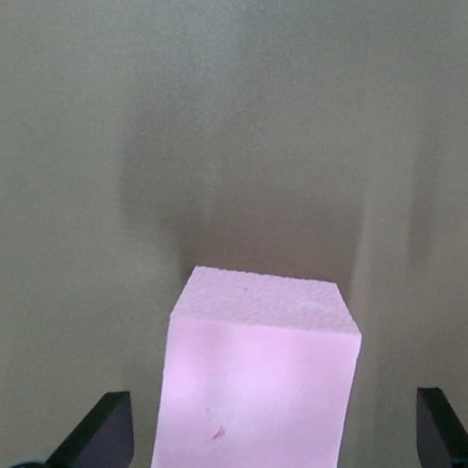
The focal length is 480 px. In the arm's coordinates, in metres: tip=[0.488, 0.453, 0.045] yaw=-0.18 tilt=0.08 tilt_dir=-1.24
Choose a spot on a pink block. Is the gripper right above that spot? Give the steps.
Pink block: at (256, 387)
Going straight down, the gripper lands at: (274, 397)
Gap right in the image ≈ -0.004 m
Gap up in the image ≈ 0.018 m
Image right, in the arm's axes = (cos(yaw), sin(yaw)) = (cos(-0.18), sin(-0.18)) = (0.984, -0.179)
Image up, in the arm's axes = (-sin(yaw), cos(yaw)) = (0.179, 0.984)
Move = gap right * image right + gap up * image up = -0.004 * (0.984, -0.179) + 0.018 * (0.179, 0.984) = (-0.001, 0.018) m
New position = tip + move = (0.488, 0.453) + (-0.001, 0.018) = (0.487, 0.471) m
Distance to move = sqrt((-0.001)^2 + 0.018^2) = 0.018 m
Lined up (within 0.02 m)? 0.018 < 0.02, so yes
